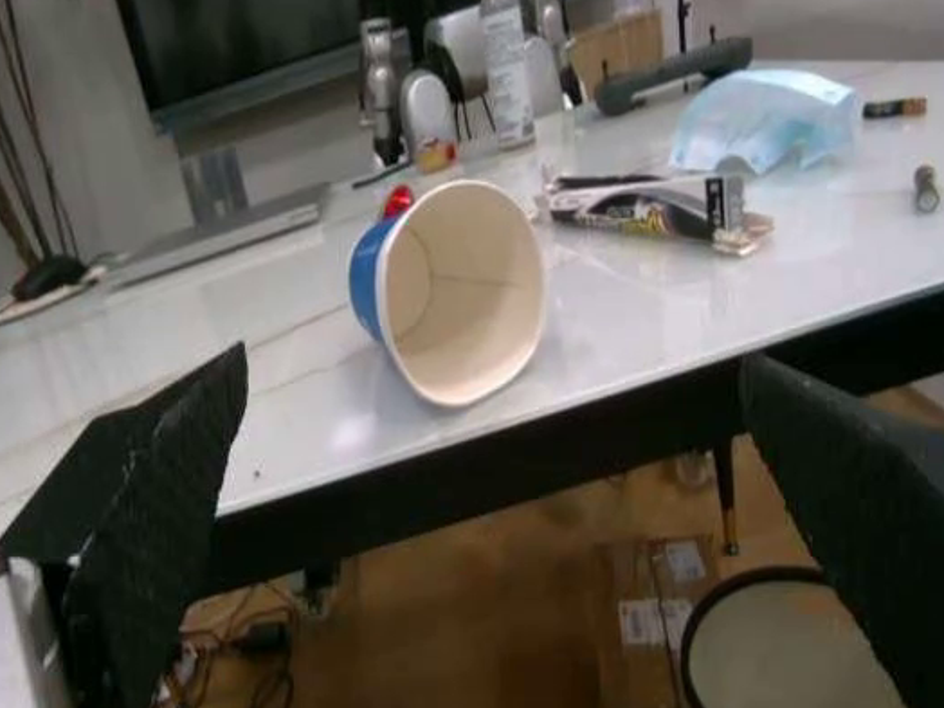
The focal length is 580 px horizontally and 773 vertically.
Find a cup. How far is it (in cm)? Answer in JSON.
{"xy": [447, 278], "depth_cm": 37.0}
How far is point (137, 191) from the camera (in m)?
2.546
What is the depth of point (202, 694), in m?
1.352
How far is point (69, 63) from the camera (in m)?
2.395
